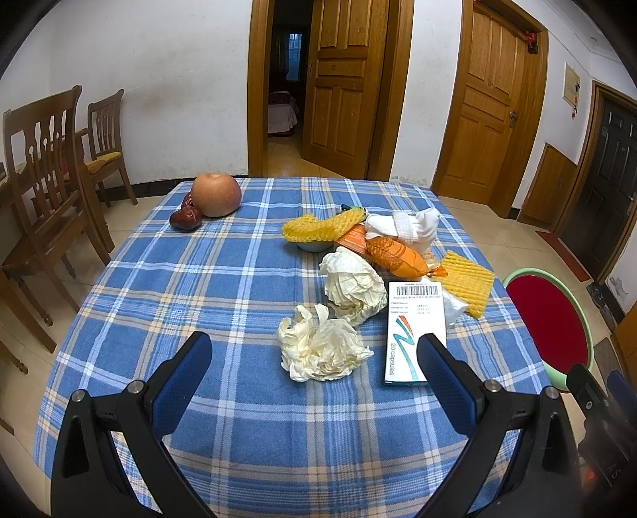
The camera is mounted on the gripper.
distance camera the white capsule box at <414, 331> around 18.0 cm
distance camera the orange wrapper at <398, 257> around 20.5 cm
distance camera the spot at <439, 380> around 8.2 cm
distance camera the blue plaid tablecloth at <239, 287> around 24.6 cm
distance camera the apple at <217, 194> around 31.4 cm
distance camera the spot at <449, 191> around 189.7 cm
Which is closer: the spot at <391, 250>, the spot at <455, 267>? the spot at <391, 250>
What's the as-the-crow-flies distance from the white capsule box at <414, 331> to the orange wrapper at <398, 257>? around 6.5 cm
